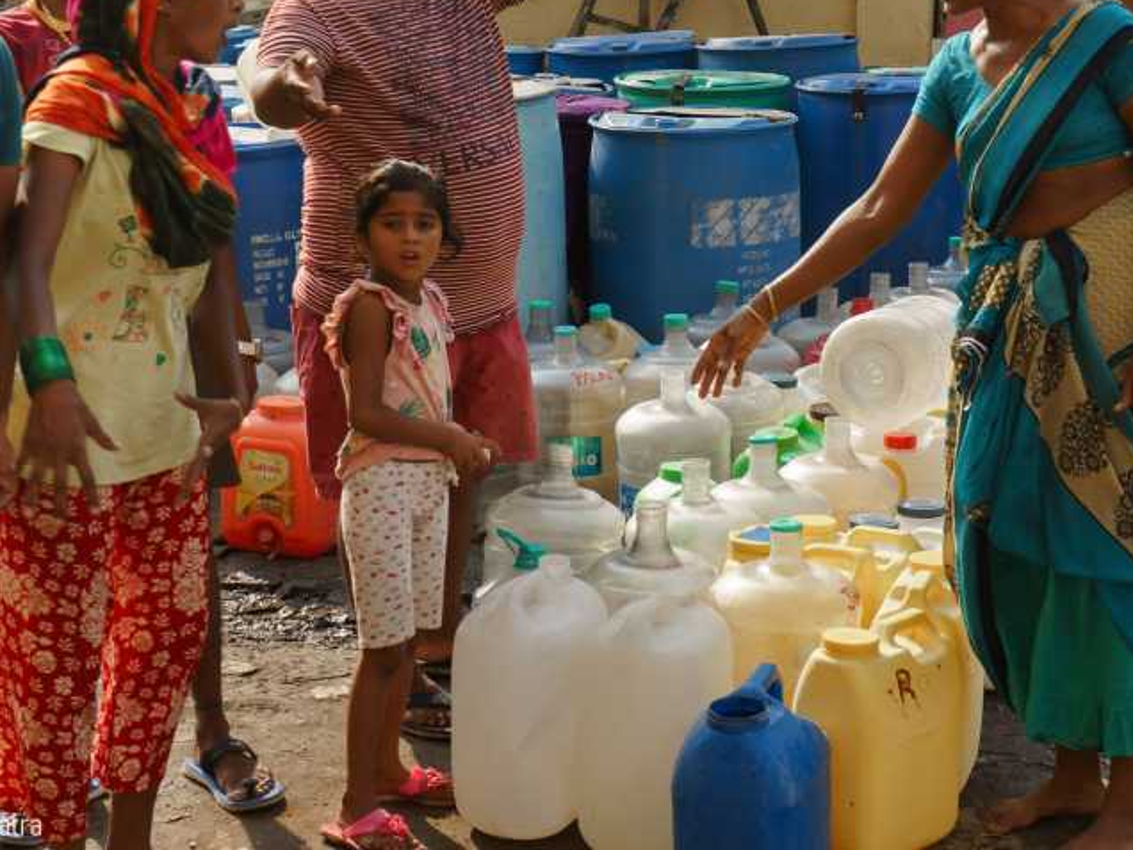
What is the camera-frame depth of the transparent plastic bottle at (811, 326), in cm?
596.9
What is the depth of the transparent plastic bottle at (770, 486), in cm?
406.6
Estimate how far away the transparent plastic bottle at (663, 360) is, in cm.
519.5
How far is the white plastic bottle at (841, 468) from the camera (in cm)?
433.2
